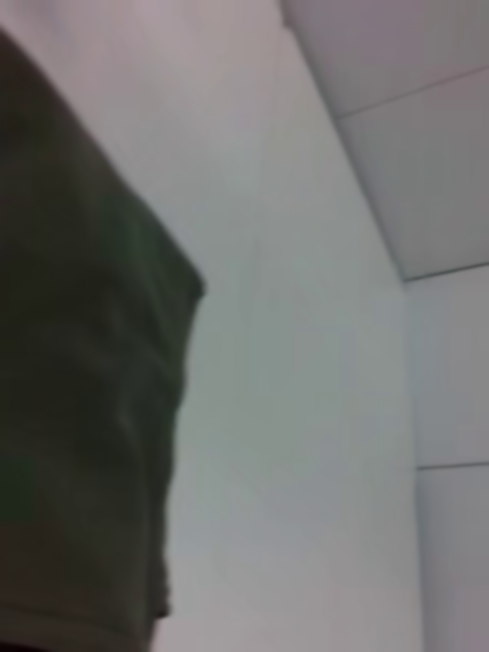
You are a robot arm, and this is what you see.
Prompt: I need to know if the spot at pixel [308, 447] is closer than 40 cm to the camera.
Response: No.

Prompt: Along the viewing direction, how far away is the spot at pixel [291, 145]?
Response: It's roughly 75.6 cm from the lens.

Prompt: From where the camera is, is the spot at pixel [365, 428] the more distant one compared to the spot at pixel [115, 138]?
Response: Yes.

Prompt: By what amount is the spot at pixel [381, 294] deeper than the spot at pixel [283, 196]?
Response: That's about 36.6 cm.

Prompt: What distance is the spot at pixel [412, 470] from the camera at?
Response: That's 97.8 cm.

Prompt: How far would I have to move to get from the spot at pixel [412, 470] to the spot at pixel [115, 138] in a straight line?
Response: ~75.8 cm

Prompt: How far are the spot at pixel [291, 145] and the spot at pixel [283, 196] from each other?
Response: It comes to 10.0 cm.

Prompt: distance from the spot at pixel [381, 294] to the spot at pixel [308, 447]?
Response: Looks like 52.0 cm.

